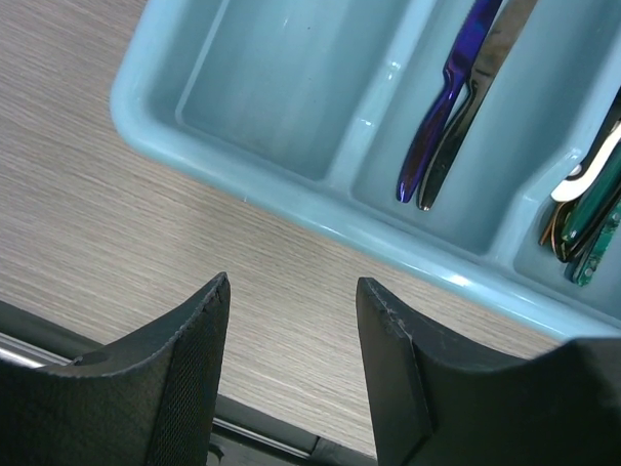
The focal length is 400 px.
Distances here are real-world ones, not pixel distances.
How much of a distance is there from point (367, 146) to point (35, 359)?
0.307 meters

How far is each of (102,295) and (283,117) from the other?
19.8 centimetres

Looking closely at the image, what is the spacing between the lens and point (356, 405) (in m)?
0.327

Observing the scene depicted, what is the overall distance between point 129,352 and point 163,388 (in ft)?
0.037

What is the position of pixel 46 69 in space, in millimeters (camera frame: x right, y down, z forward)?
(-199, -124, 299)

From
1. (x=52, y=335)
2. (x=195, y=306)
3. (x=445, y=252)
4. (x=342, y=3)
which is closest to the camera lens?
(x=195, y=306)

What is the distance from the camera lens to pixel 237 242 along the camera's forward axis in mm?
313

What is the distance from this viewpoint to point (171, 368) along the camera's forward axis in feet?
0.263

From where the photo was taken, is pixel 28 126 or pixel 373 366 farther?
pixel 28 126

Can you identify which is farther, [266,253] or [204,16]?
[266,253]

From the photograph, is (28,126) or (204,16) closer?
(204,16)

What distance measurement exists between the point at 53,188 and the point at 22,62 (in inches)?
3.79

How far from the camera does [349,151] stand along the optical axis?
25.9 cm

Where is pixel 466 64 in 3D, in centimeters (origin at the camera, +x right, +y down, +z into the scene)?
(11.7, -12.6, 30.1)

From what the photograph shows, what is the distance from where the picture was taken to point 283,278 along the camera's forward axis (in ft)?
1.039

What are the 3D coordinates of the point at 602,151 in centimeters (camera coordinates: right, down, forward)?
(21.1, -5.9, 29.1)

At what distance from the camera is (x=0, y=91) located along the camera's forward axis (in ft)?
0.981

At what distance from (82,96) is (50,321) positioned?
177 millimetres

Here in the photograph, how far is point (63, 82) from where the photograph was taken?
0.985ft

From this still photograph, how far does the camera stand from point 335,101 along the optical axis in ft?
0.987

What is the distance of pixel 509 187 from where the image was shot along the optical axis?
0.279m

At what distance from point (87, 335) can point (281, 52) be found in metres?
0.266

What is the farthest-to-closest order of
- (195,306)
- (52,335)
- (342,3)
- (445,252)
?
(52,335), (342,3), (445,252), (195,306)
